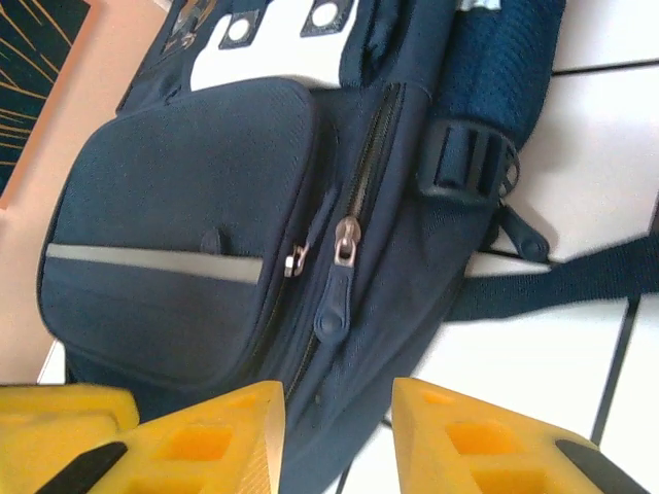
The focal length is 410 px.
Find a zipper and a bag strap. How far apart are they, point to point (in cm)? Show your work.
Zipper: at (331, 328), depth ≈ 15.4 cm
Bag strap: at (621, 272), depth ≈ 16.0 cm
Difference across the image ≈ 11.7 cm
Depth difference = 16.0 - 15.4 = 0.6 cm
Distance = sqrt(difference across the image^2 + depth difference^2) = sqrt(11.7^2 + 0.6^2) = 11.7 cm
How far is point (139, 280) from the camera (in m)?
0.22
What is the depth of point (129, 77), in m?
0.63
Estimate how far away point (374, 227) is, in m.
0.16
